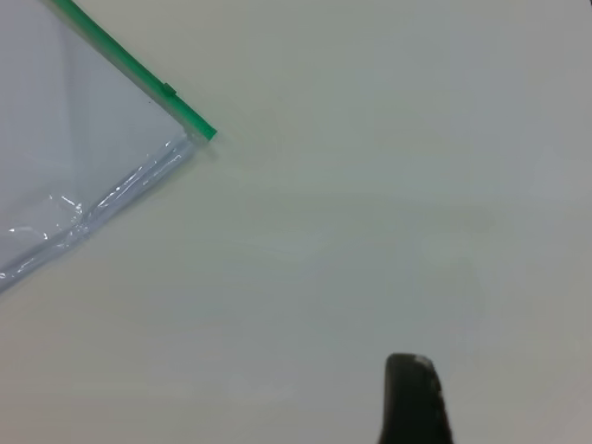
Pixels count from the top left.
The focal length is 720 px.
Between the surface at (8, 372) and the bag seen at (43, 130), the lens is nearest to the surface at (8, 372).
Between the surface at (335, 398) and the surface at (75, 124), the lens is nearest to the surface at (335, 398).
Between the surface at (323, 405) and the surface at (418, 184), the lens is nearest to the surface at (323, 405).
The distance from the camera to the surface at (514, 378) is 0.480 metres.
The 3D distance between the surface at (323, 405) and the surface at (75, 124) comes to 0.288 metres.
